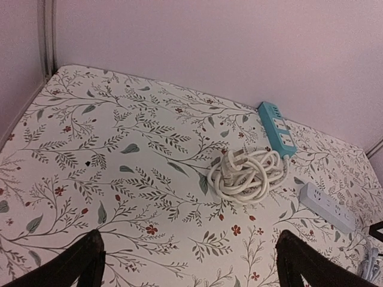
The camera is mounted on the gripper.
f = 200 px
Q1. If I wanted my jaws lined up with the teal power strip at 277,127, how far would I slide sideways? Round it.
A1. Right: 20 cm

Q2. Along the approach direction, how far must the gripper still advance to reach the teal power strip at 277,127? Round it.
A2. 36 cm

